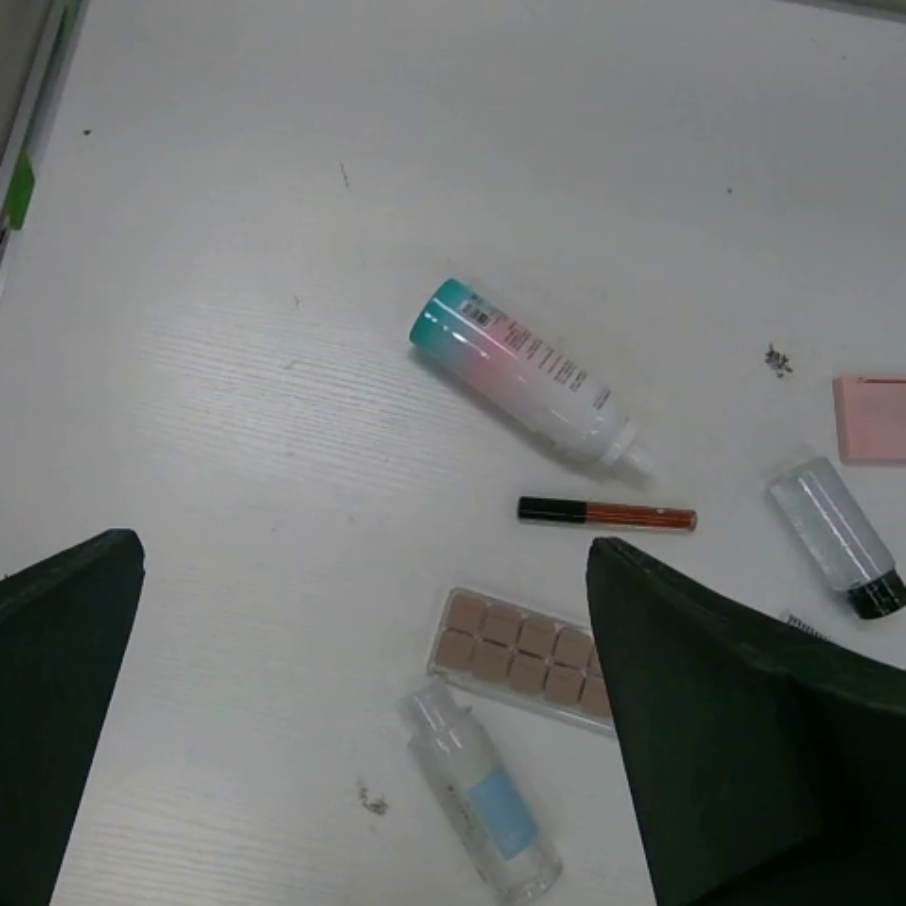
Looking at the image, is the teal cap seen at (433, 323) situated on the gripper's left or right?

I'd say right.

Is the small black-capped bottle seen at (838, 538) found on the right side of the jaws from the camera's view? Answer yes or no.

yes

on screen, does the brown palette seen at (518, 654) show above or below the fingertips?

In the picture, the brown palette seen at (518, 654) is below the fingertips.

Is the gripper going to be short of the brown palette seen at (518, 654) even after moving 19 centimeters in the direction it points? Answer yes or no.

no

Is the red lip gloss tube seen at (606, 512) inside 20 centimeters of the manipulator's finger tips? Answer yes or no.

no

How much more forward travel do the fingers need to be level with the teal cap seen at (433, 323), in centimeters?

Looks like 24.2 centimeters.

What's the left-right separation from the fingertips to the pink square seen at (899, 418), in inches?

Probably 12.4 inches to the right.

